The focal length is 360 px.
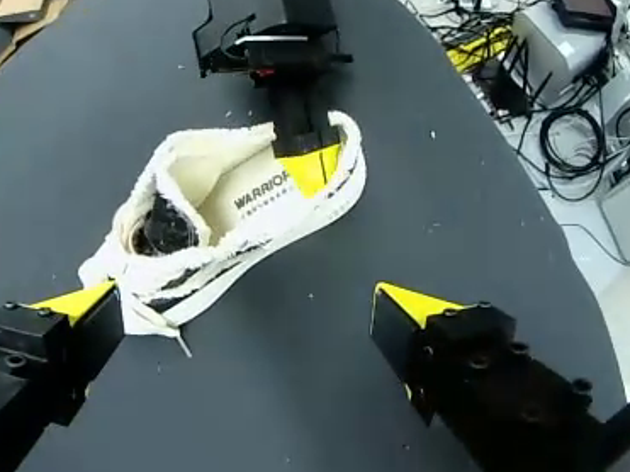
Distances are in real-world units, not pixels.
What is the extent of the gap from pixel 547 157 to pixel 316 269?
36.21 inches

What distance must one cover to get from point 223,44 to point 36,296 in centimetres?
34.7

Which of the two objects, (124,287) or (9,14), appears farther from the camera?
(9,14)

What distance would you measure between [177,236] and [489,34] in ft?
4.264

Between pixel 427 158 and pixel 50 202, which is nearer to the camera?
pixel 427 158

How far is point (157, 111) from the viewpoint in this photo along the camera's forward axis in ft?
1.102

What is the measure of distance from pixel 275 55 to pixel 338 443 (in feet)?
0.931

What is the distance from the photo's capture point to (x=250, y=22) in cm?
19.1

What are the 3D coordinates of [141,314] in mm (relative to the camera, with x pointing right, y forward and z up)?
(-126, 244, -65)

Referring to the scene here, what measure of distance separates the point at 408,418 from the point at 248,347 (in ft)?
0.454

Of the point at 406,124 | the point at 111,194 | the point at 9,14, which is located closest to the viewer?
the point at 406,124

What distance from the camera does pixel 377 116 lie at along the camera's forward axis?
0.294 m

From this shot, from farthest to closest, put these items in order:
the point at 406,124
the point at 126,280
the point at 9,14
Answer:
the point at 9,14 > the point at 406,124 > the point at 126,280

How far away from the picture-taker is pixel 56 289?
316 mm

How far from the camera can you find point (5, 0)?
2.430ft

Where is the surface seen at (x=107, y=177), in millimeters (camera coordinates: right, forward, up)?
(-218, 331, 56)

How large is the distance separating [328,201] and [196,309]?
0.460 feet

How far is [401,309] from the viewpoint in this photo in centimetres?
9.5

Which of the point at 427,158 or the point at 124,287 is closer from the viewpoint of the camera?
the point at 124,287

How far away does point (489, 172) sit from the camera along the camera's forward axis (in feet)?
0.881

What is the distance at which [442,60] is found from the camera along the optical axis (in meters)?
0.293

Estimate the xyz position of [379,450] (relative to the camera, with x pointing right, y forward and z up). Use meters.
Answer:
(0.057, 0.243, -0.170)

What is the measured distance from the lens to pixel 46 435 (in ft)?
0.929
